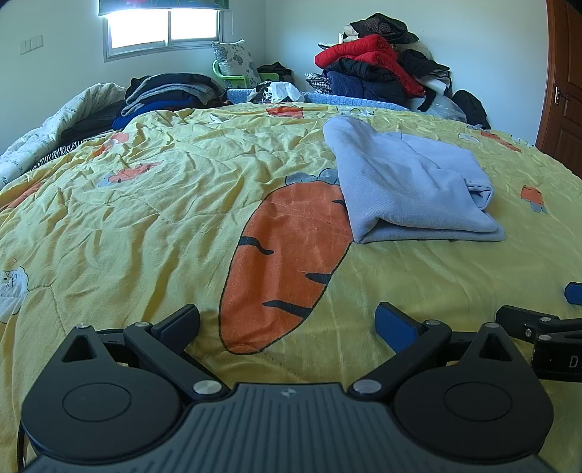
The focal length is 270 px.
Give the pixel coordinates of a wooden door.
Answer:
(563, 87)

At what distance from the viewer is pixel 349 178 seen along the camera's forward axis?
235 millimetres

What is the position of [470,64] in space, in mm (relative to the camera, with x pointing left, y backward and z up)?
(-1362, -1357, 1321)

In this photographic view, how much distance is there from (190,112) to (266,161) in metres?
0.42

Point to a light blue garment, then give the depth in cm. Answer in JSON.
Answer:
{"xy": [407, 185], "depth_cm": 24.1}

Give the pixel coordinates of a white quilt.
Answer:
[43,134]

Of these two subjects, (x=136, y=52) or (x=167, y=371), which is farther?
(x=136, y=52)

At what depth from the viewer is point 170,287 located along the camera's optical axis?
0.533 ft

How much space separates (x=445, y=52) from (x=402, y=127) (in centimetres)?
177.7

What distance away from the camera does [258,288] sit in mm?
166

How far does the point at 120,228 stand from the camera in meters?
0.21

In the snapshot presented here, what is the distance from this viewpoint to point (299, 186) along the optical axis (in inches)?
10.85

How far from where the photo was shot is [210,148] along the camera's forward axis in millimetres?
368

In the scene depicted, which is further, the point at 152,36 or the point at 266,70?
the point at 266,70

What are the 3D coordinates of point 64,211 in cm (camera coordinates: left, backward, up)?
(26.7, -24.3, 3.7)

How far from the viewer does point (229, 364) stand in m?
0.12

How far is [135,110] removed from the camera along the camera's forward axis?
2.008 feet

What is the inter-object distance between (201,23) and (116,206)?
8.126 ft

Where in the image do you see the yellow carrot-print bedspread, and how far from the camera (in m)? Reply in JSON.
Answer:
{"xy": [163, 203], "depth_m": 0.249}

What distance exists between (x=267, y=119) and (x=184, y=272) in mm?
395

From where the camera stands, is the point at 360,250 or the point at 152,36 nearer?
the point at 360,250
